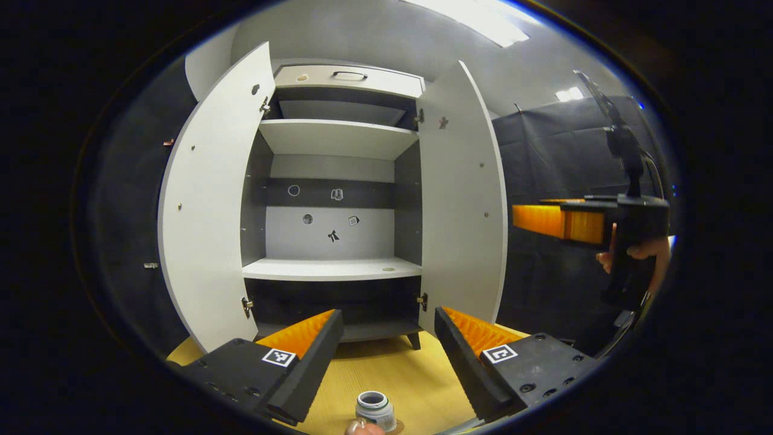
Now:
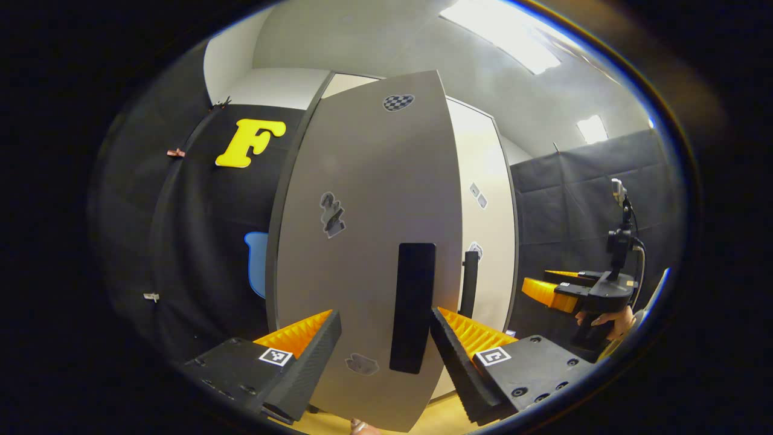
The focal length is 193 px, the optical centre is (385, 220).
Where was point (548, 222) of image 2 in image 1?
[515, 176]
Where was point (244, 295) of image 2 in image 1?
hidden
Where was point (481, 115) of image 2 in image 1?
[411, 75]
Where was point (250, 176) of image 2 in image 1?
hidden
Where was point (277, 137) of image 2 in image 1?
hidden
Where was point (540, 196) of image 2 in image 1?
[507, 152]
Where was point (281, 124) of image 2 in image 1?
hidden
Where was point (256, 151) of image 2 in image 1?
hidden
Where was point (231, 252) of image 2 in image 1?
hidden
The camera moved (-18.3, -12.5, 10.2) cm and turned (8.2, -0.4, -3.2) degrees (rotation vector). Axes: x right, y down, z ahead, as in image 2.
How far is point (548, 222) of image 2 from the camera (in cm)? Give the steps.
In image 1: (515, 176)
Lens distortion: too large to triangulate
Depth by eye ≈ 85.6 cm
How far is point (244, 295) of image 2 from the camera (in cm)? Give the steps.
In image 1: hidden, so can't triangulate
Depth by eye ≈ 55.2 cm
